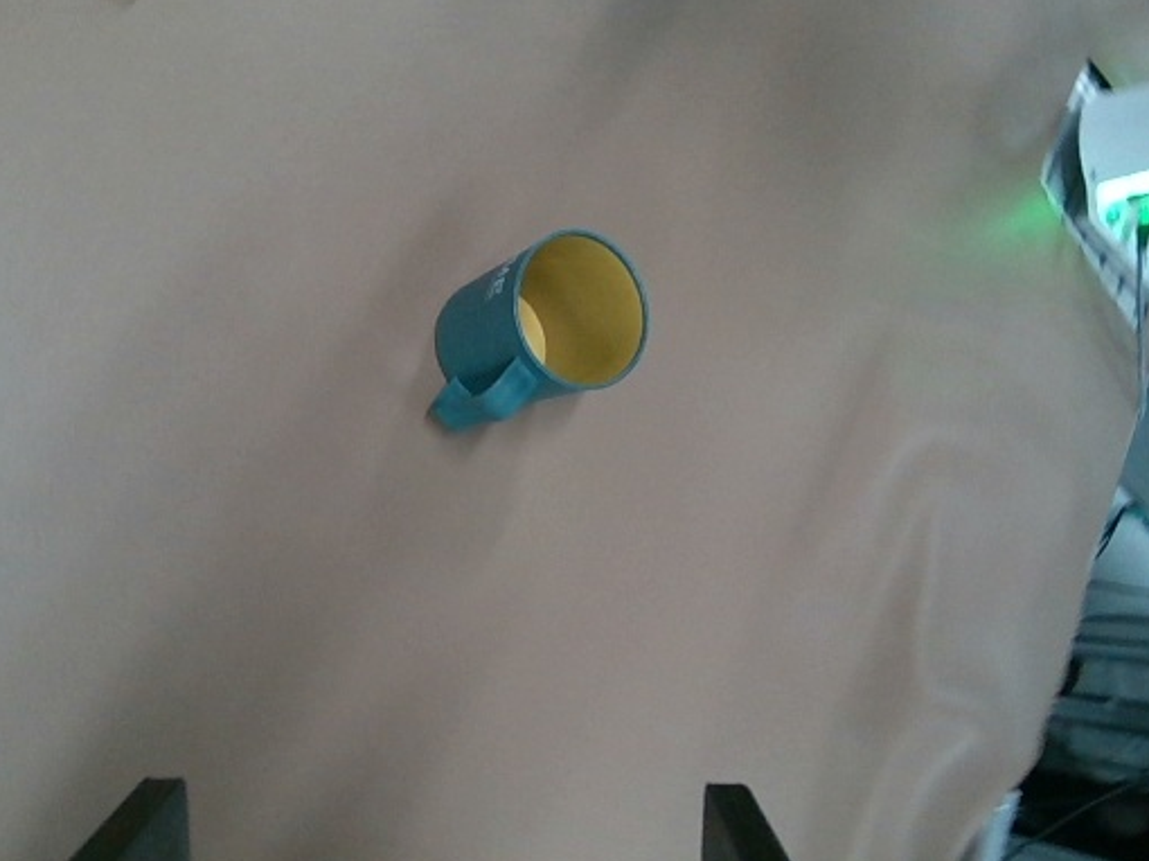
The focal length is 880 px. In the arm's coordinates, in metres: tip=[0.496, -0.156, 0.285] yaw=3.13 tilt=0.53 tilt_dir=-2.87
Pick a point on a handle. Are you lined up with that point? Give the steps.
Handle: pixel (458, 409)
Going straight down, the gripper lands at: (183, 634)
Error right in the picture ≈ 0.134 m
Error up in the picture ≈ 0.111 m
Picture right, in the arm's axes = (cos(yaw), sin(yaw)) = (cos(3.13), sin(3.13)) = (-1.000, 0.012)
Picture up, in the arm's axes = (-sin(yaw), cos(yaw)) = (-0.012, -1.000)
Move = error right · picture right + error up · picture up = 0.134 · (-1.000, 0.012) + 0.111 · (-0.012, -1.000) = (-0.135, -0.109) m
Target = tip + move = (0.496, -0.156) + (-0.135, -0.109) = (0.361, -0.265) m
Distance to move = √((-0.135)² + (-0.109)²) = 0.174 m
Lined up (within 0.02 m)? 0.174 ≥ 0.02, so no
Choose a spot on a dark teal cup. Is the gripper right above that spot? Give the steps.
Dark teal cup: pixel (548, 325)
Going straight down, the gripper lands at: (183, 634)
Error right in the picture ≈ 0.192 m
Error up in the picture ≈ 0.161 m
Picture right, in the arm's axes = (cos(yaw), sin(yaw)) = (cos(3.13), sin(3.13)) = (-1.000, 0.012)
Picture up, in the arm's axes = (-sin(yaw), cos(yaw)) = (-0.012, -1.000)
Move = error right · picture right + error up · picture up = 0.192 · (-1.000, 0.012) + 0.161 · (-0.012, -1.000) = (-0.194, -0.159) m
Target = tip + move = (0.496, -0.156) + (-0.194, -0.159) = (0.302, -0.315) m
Distance to move = √((-0.194)² + (-0.159)²) = 0.251 m
Lined up (within 0.02 m)? 0.251 ≥ 0.02, so no
